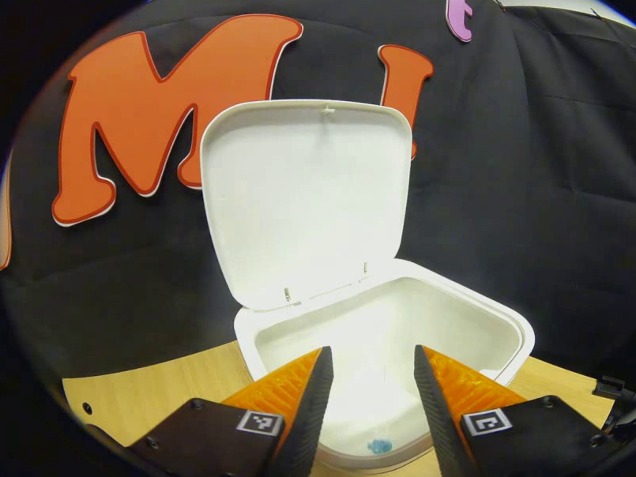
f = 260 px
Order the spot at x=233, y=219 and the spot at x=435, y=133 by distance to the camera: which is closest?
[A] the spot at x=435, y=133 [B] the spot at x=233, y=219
[B] the spot at x=233, y=219

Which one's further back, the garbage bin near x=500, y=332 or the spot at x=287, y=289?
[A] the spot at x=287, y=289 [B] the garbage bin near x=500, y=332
[A] the spot at x=287, y=289

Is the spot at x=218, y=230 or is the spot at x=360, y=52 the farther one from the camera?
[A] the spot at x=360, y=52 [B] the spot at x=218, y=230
[A] the spot at x=360, y=52

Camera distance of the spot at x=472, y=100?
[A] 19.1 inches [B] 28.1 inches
[A] 19.1 inches

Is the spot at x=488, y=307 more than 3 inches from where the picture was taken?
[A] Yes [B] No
[A] Yes

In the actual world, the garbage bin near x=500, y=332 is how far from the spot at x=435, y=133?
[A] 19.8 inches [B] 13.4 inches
[A] 19.8 inches

